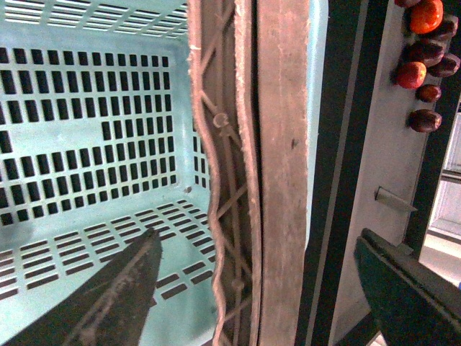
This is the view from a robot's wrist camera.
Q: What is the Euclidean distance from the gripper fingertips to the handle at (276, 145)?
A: 3.7 cm.
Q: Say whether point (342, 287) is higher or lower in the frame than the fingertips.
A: Lower.
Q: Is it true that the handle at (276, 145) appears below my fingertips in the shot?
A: No.
